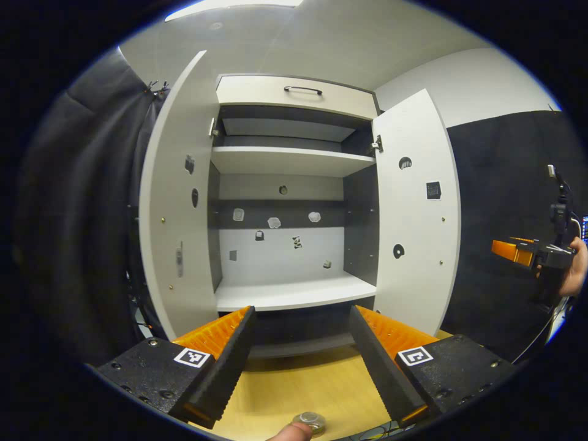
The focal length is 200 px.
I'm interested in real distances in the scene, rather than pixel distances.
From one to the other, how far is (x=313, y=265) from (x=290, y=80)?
0.732m

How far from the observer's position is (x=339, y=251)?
0.754m

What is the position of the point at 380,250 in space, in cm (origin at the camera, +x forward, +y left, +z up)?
(49.3, -23.7, -9.4)

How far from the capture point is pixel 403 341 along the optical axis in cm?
7.8

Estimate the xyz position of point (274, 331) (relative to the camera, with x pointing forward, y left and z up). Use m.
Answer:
(0.568, 0.073, -0.430)

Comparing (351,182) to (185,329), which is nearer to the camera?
(185,329)

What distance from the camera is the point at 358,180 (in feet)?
2.080

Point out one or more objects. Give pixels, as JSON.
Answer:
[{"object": "bottle", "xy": [309, 421]}, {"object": "wooden table", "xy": [304, 386]}]

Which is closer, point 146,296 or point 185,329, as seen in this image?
point 185,329

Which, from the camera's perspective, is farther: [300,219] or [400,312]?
[300,219]

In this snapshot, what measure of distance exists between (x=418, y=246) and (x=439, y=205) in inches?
4.38

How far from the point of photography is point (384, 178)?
1.538ft

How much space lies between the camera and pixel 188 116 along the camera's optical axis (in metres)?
0.227

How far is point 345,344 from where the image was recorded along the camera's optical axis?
468 mm

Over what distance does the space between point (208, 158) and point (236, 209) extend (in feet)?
1.018

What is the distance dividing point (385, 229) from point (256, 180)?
480mm

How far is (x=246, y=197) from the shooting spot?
69.1 cm

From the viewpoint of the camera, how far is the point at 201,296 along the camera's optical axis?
12.56 inches
